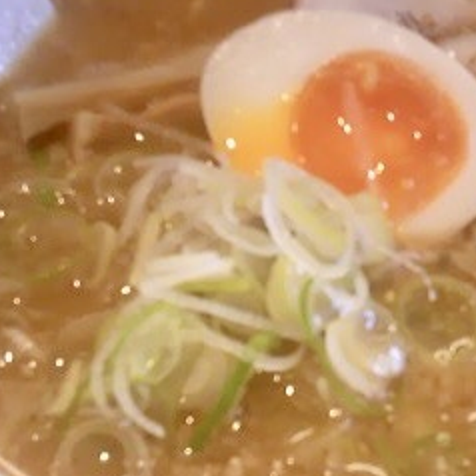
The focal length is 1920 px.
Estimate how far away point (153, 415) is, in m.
0.295
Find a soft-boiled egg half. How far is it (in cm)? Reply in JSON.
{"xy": [361, 115], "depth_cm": 33.3}
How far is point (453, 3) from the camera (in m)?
0.359
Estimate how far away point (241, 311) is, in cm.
30.1
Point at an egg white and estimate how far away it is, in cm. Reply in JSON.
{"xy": [325, 39], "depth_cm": 34.3}
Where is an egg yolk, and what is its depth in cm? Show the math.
Position in the image: (379, 131)
Edge pixels: (301, 93), (459, 169)
Apparent size = √((459 - 301)² + (169 - 93)²) = 175 px
Physical size ≈ 3.0 cm
Depth = focal length × physical size / apparent size = 1920 × 3.0 / 175 = 32.9 cm
